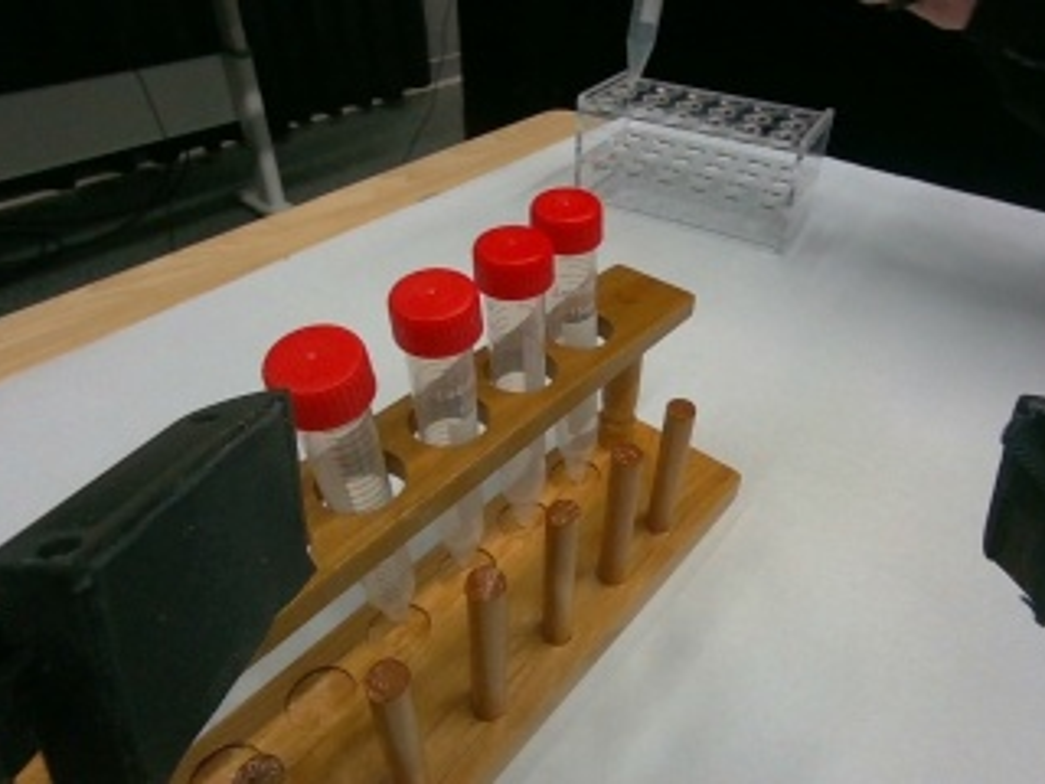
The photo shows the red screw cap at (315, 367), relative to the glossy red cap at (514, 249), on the left.
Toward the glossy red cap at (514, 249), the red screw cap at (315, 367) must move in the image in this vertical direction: up.
